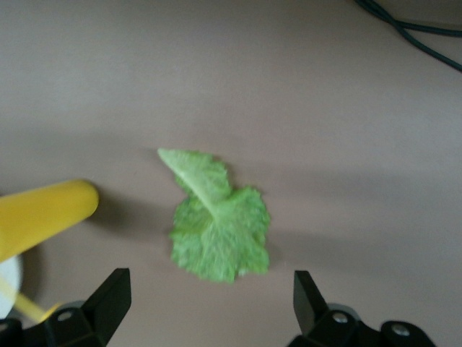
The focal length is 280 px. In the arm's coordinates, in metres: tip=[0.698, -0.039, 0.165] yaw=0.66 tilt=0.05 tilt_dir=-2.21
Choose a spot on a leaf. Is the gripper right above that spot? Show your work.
Leaf: at (220, 222)
Spot straight below the gripper: (227, 214)
Error right in the image ≈ -0.008 m
Error up in the image ≈ -0.009 m
Image right, in the arm's axes = (cos(yaw), sin(yaw)) = (cos(0.66), sin(0.66)) = (0.790, 0.613)
Image up, in the arm's axes = (-sin(yaw), cos(yaw)) = (-0.613, 0.790)
Move = error right · image right + error up · image up = -0.008 · (0.790, 0.613) + (-0.009) · (-0.613, 0.790) = (-0.001, -0.012) m
Goal = tip + move = (0.698, -0.039) + (-0.001, -0.012) = (0.697, -0.051) m
Distance to move = √((-0.001)² + (-0.012)²) = 0.012 m
Lined up (within 0.02 m)? 0.012 < 0.02, so yes
